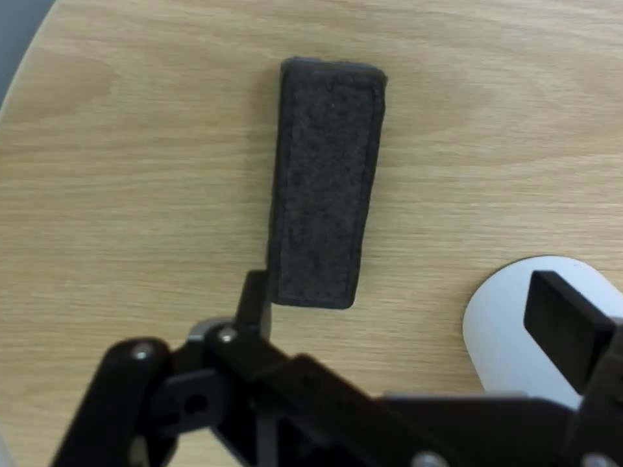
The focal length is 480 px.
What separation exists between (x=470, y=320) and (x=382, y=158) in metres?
0.111

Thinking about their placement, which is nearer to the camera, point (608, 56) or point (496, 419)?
point (496, 419)

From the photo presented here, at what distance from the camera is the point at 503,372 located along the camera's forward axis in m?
0.239

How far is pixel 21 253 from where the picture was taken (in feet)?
0.925

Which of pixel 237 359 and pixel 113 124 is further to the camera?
pixel 113 124

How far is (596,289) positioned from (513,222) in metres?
0.055

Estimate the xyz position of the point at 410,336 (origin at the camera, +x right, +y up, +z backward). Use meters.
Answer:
(0.063, -0.066, -0.304)

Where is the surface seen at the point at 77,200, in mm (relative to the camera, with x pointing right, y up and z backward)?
(-132, 18, -267)

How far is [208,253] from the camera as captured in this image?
0.281 m

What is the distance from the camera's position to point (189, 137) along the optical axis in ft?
0.825

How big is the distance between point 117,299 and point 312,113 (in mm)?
173

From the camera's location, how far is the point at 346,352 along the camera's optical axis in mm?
311

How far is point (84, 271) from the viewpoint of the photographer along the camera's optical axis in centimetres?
28.7

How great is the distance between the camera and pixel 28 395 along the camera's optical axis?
329 millimetres

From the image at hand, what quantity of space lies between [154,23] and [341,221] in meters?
0.131

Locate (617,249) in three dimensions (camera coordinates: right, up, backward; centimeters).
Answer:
(17.6, -0.9, -27.6)

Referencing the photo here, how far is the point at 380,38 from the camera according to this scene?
230 millimetres

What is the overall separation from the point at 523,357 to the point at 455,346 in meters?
0.077

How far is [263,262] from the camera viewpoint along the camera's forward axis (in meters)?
0.283

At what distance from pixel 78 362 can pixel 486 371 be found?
257 mm
